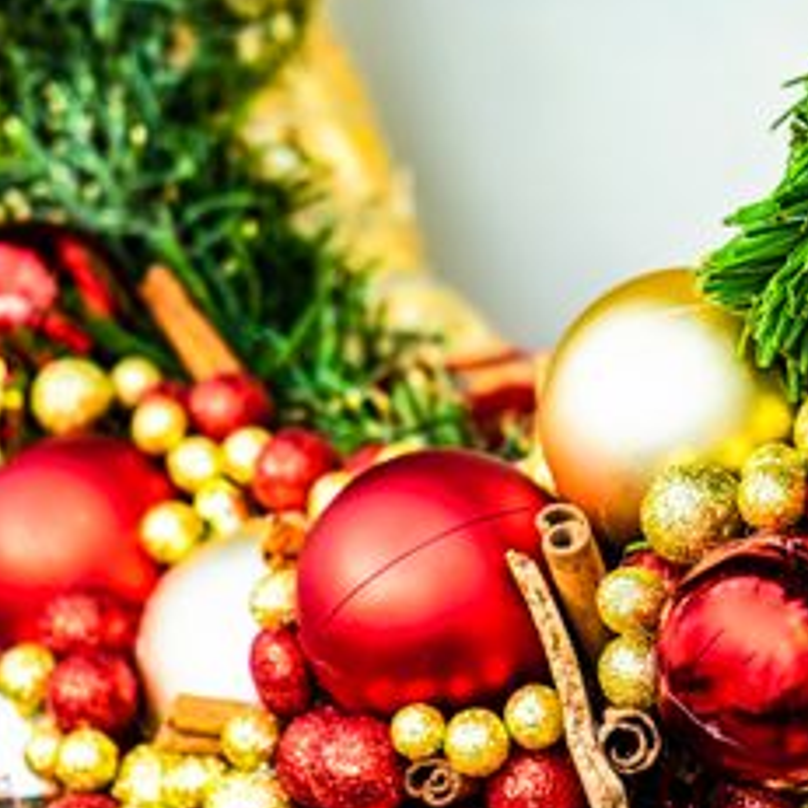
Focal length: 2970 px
Depth estimate for the gold bead at 690,512, please. Measure in cm.
59.9
Could you estimate how far the golden bauble at 648,397 is from the camera, in cm?
62.0
please estimate depth for pixel 736,309
Measure in cm.
61.1
the depth at pixel 225,669, in cm?
68.5
What is the distance between the camera and pixel 470,550, in cm?
61.5
Give the depth of pixel 239,431 relative to the camera. Measure in cm.
75.3
Using depth, how far is the gold bead at 690,512 from the golden bauble at 648,397, in cm?
3.3
